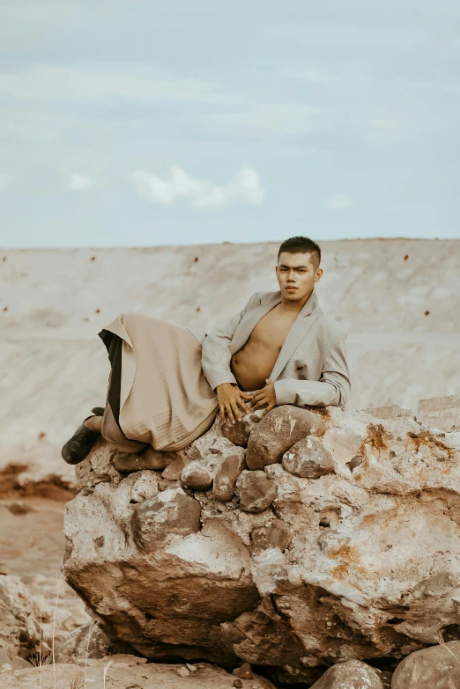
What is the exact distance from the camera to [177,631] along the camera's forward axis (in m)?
4.83

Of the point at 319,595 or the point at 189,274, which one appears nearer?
the point at 319,595

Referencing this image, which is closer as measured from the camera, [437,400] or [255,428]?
[255,428]

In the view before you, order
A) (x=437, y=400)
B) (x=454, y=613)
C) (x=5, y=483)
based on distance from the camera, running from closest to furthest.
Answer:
(x=454, y=613)
(x=437, y=400)
(x=5, y=483)

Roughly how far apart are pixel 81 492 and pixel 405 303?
7.67 meters

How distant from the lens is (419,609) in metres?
4.18

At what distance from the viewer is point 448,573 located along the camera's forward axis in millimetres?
4164

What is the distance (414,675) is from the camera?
4.02 m

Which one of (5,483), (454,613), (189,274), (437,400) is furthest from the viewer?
(189,274)

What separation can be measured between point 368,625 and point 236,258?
941 centimetres

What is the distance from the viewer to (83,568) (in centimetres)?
477

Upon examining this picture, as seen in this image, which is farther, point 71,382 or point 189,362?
point 71,382

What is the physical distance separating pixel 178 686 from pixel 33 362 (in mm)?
8494

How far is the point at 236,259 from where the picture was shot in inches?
520

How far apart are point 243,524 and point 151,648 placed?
3.64 feet

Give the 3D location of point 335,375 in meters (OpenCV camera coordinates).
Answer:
(0.53, 0.16, 4.63)

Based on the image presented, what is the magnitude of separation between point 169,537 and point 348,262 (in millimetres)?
8719

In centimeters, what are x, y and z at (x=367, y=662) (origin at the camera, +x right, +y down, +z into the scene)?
(68, 156, 449)

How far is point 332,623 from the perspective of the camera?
4.35 metres

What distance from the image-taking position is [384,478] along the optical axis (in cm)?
440

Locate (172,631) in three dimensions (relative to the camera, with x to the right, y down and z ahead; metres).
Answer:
(-0.31, 1.52, 4.84)

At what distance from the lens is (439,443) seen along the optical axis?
14.6 ft

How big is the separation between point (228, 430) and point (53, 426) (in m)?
7.31
